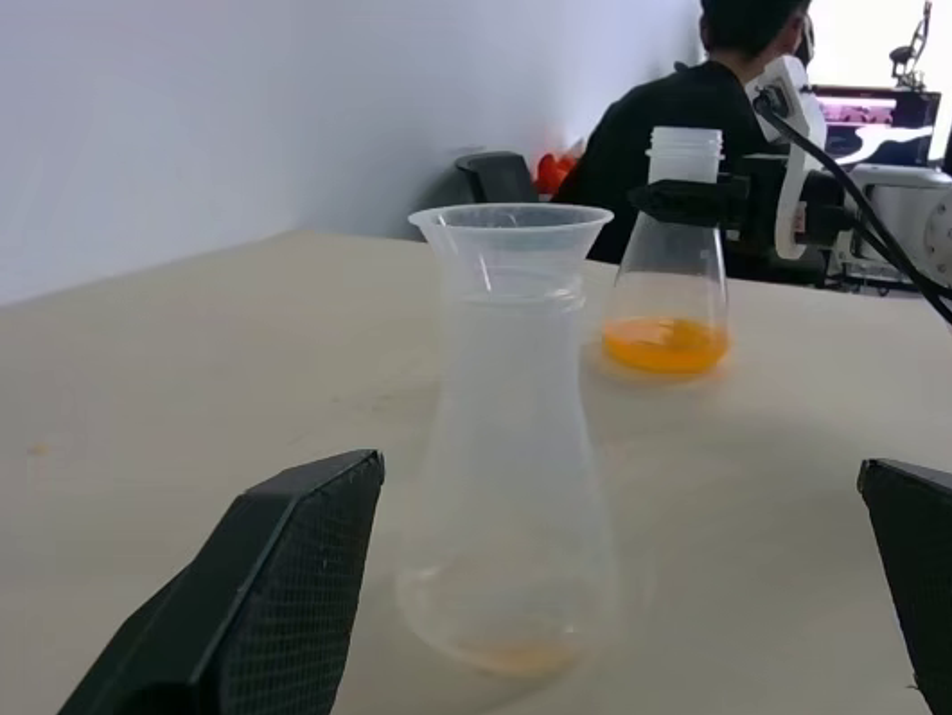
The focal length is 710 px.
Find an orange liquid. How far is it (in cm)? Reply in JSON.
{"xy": [663, 345], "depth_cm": 45.3}
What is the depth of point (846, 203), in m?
0.382
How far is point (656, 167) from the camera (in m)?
0.416
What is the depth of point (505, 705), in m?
0.223
